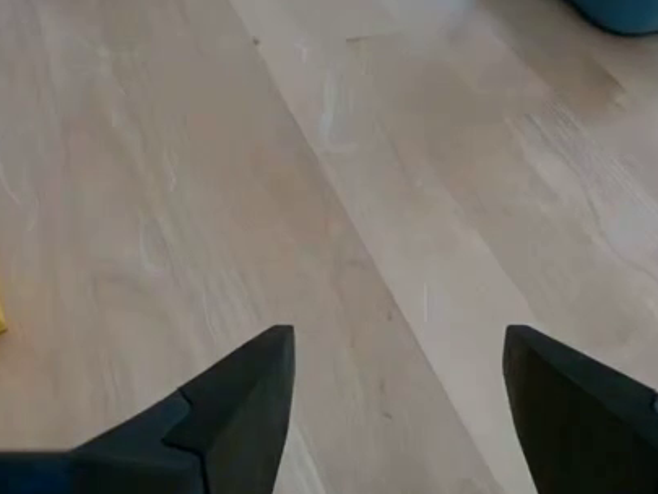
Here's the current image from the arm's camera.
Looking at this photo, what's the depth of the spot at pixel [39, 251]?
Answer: The camera is separated from the spot at pixel [39, 251] by 0.181 m.
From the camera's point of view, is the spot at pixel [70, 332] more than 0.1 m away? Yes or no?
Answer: Yes
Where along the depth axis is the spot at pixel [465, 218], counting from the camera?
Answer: In this image, the depth of the spot at pixel [465, 218] is roughly 0.213 m.
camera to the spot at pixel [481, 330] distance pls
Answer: Looking through the camera, the spot at pixel [481, 330] is about 0.183 m away.
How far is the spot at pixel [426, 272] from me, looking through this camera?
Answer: In this image, the depth of the spot at pixel [426, 272] is roughly 0.195 m.
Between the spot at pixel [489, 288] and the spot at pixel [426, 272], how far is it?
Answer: The spot at pixel [426, 272] and the spot at pixel [489, 288] sit about 0.024 m from each other.
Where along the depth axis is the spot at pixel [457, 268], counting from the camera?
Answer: The z-distance from the camera to the spot at pixel [457, 268] is 0.198 m.
